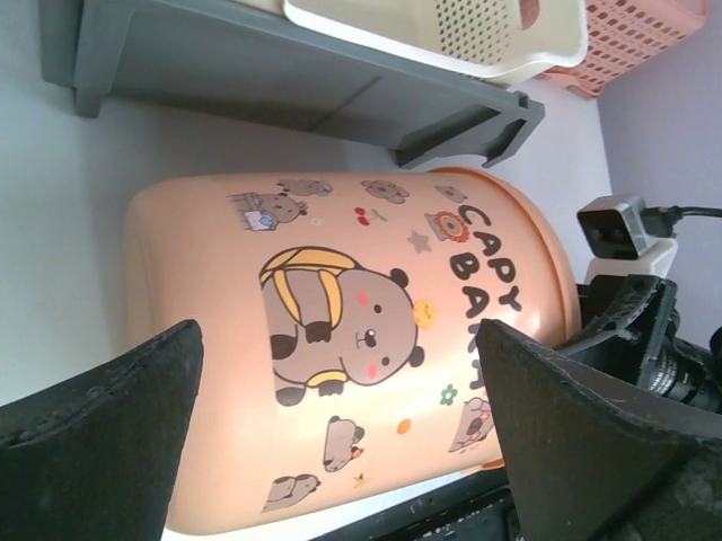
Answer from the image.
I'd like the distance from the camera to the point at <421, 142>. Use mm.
505 mm

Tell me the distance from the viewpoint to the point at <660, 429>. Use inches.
2.6 in

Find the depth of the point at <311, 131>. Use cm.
48.0 cm

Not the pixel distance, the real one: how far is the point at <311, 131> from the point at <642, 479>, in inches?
17.8 in

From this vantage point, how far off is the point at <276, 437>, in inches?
8.2 in

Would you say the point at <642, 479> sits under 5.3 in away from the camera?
yes

